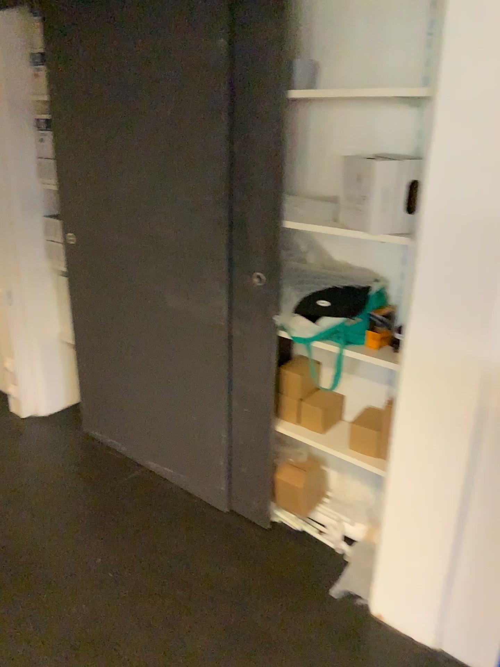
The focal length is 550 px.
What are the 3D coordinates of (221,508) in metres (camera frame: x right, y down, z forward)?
(-0.12, 0.78, 2.38)

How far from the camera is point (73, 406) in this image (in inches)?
127

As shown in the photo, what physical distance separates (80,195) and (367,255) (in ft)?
4.25

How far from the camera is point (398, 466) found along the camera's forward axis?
1667mm

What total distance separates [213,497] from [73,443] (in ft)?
2.91

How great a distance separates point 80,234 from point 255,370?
1.07 metres

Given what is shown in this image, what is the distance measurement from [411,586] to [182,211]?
149 centimetres

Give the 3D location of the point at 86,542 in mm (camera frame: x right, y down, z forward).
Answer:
(-641, 848, 2182)

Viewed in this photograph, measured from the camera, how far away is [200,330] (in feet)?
7.09

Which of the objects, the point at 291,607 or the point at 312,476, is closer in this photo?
the point at 291,607

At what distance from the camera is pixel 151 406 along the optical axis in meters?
2.50

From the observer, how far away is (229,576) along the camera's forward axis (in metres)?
2.04

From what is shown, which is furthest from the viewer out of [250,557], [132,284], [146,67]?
[132,284]

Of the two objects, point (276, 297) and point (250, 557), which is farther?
point (250, 557)

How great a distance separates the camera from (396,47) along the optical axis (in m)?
1.70

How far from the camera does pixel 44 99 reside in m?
2.61

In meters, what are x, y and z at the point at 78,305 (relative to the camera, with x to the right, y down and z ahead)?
(-0.82, -0.10, 2.66)

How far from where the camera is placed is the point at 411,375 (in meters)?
1.56

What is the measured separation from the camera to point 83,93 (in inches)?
88.0

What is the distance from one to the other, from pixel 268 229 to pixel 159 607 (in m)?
1.35

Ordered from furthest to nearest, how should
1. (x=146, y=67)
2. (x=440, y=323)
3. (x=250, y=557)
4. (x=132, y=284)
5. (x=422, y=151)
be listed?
(x=132, y=284) → (x=250, y=557) → (x=146, y=67) → (x=422, y=151) → (x=440, y=323)

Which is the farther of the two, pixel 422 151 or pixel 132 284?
pixel 132 284

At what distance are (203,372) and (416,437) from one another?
920mm
